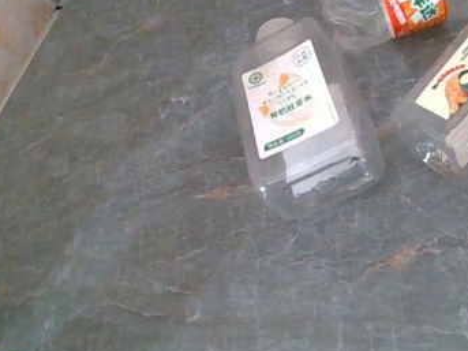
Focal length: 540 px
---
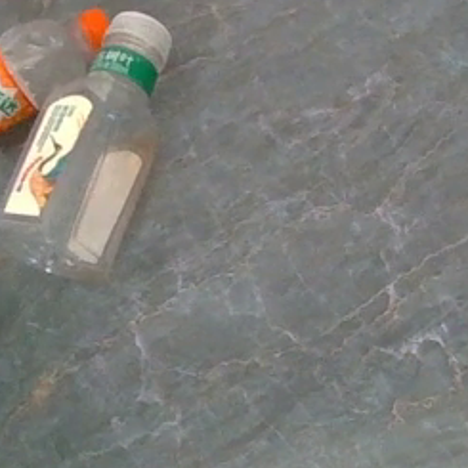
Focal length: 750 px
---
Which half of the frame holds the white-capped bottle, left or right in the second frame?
left
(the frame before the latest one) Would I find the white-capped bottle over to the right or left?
right
